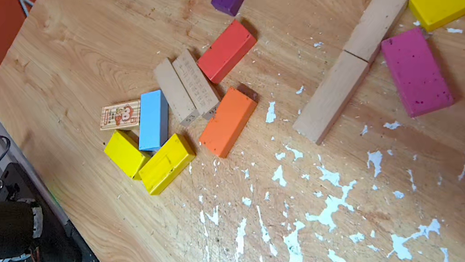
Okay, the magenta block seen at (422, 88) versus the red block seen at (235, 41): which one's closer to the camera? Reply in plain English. The nearer one is the magenta block.
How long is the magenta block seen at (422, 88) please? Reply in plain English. I'd guess 6.2 centimetres.
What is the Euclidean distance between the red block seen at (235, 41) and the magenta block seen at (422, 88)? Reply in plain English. 16.8 centimetres or so.
